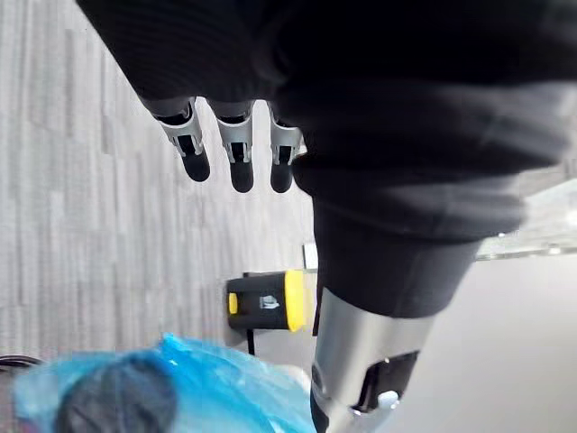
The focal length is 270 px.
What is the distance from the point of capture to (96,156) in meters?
0.81

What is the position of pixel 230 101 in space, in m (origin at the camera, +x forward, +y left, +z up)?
(0.083, 0.020, 0.038)

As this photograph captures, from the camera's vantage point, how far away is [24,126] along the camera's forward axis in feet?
2.10

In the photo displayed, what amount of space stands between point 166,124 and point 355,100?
0.10 meters

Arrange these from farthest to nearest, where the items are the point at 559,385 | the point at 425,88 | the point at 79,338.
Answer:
the point at 559,385 → the point at 79,338 → the point at 425,88

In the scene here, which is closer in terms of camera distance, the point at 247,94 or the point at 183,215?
the point at 247,94

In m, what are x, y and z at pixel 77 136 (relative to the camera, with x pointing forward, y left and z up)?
(0.767, 0.610, 0.249)

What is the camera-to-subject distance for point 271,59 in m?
0.06

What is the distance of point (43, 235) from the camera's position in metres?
0.66

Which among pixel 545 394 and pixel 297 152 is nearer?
pixel 297 152

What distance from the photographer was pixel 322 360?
3.36 inches

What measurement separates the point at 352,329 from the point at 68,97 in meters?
1.00

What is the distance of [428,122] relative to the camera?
0.06 metres

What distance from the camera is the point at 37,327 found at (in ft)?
2.06

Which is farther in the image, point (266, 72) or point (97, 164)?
point (97, 164)

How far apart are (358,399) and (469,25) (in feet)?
0.32

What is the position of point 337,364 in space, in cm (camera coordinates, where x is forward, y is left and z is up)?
(8.2, -1.3, -4.2)

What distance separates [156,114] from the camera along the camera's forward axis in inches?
4.06

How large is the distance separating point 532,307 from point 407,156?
1742 mm

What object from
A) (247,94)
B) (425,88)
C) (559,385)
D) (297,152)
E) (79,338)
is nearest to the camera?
(425,88)

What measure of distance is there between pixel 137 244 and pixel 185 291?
0.32m

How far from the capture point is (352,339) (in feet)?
0.25

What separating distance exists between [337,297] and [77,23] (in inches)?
44.80
